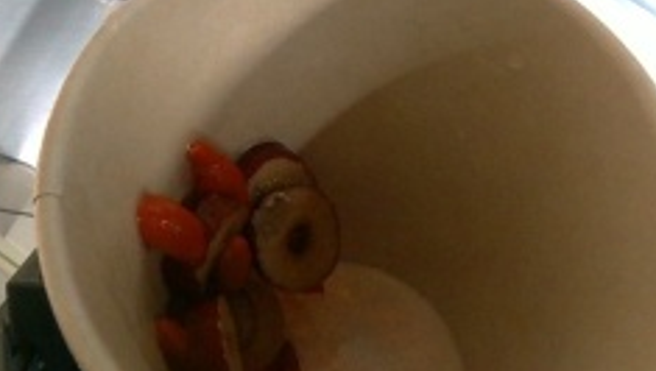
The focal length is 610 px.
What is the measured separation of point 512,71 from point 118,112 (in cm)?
6.4

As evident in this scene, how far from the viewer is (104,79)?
7.9 centimetres

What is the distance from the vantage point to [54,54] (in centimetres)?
170.6

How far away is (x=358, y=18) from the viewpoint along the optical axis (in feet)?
0.356

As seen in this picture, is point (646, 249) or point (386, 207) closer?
point (646, 249)

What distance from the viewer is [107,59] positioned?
7.9cm

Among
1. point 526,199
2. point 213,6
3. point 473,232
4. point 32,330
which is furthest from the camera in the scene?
point 473,232

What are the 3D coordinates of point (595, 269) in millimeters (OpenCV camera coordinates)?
(39, 12, 91)

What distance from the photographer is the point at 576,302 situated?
94mm

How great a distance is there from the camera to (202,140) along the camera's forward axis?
0.111m

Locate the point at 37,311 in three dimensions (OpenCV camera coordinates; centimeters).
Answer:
(-3.5, 1.5, 7.1)

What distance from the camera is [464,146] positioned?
0.125 metres

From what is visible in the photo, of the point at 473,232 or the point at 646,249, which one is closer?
the point at 646,249

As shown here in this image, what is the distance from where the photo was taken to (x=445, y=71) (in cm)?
11.6

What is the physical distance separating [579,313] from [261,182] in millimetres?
59

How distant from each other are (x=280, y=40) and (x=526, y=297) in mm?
64

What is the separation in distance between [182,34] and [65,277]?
0.142 ft

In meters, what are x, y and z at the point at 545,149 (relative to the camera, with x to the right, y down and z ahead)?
(0.035, -0.006, 0.103)

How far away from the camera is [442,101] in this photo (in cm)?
12.2

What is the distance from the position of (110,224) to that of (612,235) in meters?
0.071

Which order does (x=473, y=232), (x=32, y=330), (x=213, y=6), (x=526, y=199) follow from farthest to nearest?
1. (x=473, y=232)
2. (x=526, y=199)
3. (x=213, y=6)
4. (x=32, y=330)

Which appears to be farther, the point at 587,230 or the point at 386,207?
the point at 386,207

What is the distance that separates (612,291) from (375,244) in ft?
0.258
